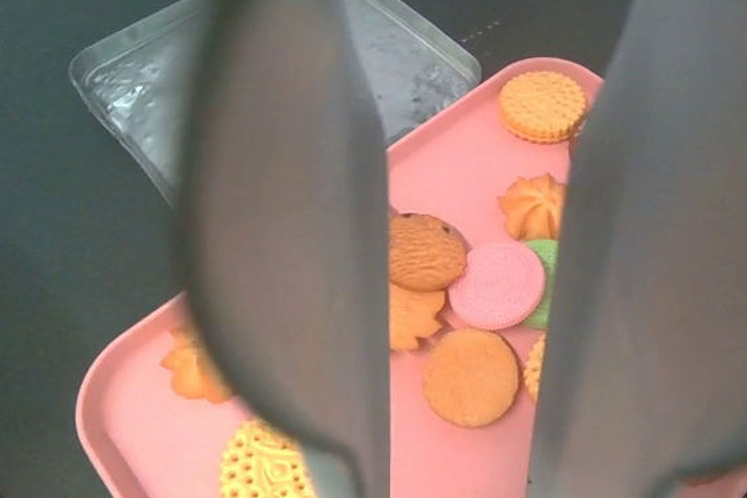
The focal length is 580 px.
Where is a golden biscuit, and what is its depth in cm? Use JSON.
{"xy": [417, 306], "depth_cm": 25.0}
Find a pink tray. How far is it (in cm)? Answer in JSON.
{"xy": [153, 434], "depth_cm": 23.5}
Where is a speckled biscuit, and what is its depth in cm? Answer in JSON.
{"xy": [428, 247], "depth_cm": 25.7}
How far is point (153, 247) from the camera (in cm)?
28.4
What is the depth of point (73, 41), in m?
0.36
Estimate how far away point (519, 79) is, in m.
0.32
